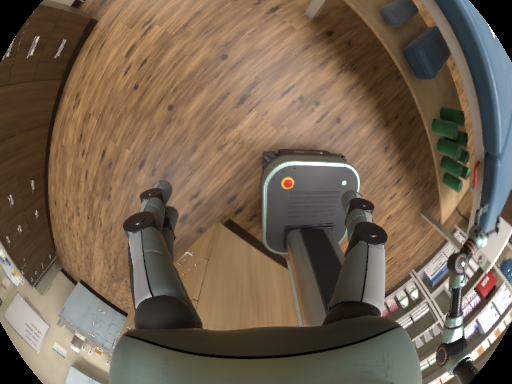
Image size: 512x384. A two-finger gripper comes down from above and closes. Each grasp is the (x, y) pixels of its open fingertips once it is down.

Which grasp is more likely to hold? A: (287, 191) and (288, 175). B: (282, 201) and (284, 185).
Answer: A

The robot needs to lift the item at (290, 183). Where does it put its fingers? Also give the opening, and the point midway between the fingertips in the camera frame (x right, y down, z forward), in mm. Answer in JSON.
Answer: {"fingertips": [[287, 193], [288, 173]], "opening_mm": 80, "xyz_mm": [117, -31, 630]}

